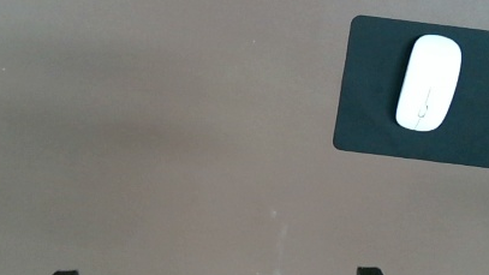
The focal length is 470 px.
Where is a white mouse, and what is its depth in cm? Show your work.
Location: (431, 75)
Opposite edges: (418, 130), (441, 36)
Size in the image = sqrt((441 - 418)**2 + (130 - 36)**2) = 97 px
Physical size ~ 11.0 cm
Depth = focal length * physical size / size in the image = 470 * 11.0 / 97 = 53.3 cm
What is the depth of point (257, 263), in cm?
60.4
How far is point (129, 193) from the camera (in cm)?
59.2
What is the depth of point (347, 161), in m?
0.570
